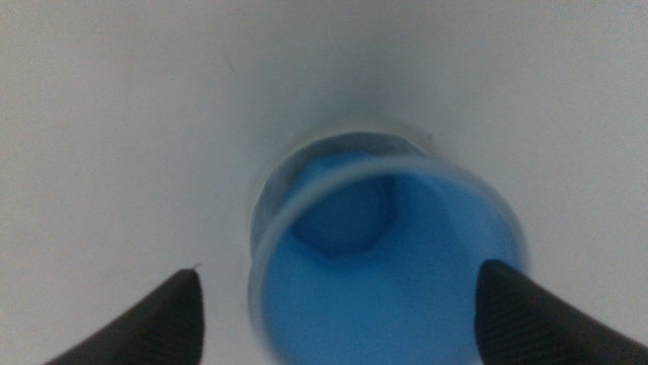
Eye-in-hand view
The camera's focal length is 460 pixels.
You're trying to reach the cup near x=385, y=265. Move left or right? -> right
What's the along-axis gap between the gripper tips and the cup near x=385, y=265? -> Approximately 0.070 m.
